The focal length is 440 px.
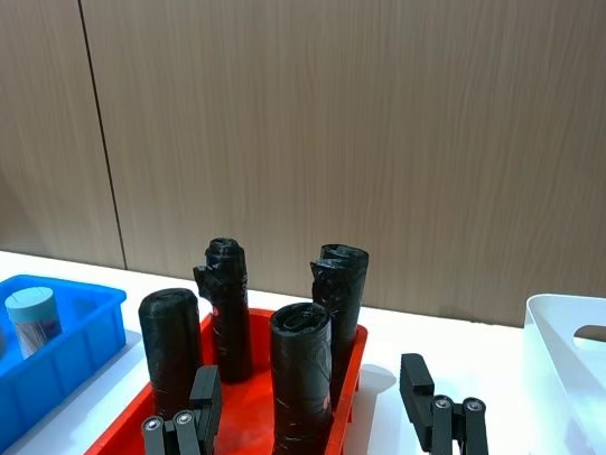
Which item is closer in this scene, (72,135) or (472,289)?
(472,289)

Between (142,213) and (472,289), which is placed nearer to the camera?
(472,289)

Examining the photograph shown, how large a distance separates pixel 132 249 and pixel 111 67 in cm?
28.8

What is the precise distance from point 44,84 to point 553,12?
69.6cm

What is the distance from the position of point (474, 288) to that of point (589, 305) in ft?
0.56

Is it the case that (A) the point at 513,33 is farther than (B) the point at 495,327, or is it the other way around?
(B) the point at 495,327

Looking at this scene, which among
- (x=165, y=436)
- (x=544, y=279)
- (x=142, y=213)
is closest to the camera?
(x=165, y=436)

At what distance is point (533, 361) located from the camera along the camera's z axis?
386mm

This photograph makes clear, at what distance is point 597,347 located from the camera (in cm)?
53.8

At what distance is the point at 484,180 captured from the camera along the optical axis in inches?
21.11

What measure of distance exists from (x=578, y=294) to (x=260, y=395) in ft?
1.35

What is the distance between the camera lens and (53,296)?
506 millimetres

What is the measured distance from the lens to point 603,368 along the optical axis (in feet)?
1.46

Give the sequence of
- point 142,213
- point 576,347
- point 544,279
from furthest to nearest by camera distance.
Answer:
point 142,213 → point 544,279 → point 576,347

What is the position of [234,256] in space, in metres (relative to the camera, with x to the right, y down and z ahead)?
(-0.068, 0.028, 0.438)

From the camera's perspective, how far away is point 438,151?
54.1cm

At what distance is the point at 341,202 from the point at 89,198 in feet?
1.41

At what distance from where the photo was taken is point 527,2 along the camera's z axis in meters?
0.46

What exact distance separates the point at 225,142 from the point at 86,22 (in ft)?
0.85

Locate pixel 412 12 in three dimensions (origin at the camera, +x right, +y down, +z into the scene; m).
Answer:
(0.123, -0.241, 0.498)

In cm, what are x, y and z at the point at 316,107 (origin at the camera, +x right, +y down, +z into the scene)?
(1.7, -15.4, 56.7)

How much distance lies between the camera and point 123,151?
679mm

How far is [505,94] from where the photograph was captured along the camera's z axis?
49.8cm
